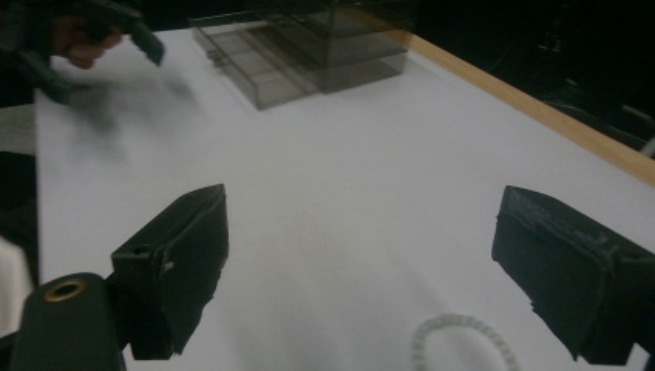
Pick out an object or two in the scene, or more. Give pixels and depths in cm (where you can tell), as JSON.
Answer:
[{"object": "box", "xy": [309, 53], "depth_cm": 40.7}, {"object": "ring", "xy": [461, 319]}]

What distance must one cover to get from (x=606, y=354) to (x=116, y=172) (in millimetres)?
333

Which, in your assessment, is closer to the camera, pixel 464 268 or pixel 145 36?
pixel 464 268

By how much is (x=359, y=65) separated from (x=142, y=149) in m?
0.262

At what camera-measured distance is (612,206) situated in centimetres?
30.4

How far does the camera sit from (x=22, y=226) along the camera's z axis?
0.974 ft

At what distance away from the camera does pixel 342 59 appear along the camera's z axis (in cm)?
39.3

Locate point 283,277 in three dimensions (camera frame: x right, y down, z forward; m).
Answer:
(-0.029, 0.063, 0.231)

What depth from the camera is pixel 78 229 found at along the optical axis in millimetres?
247

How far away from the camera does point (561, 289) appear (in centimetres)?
7.3

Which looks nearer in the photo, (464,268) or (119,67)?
(464,268)

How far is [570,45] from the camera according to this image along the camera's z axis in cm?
154.5

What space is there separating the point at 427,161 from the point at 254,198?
0.173 meters

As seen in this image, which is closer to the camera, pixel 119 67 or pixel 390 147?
pixel 390 147

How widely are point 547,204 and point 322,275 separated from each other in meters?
0.175

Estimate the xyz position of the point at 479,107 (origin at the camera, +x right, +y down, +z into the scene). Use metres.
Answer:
(0.191, -0.098, 0.416)

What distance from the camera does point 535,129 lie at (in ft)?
1.277

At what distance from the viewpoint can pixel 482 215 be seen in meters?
0.286
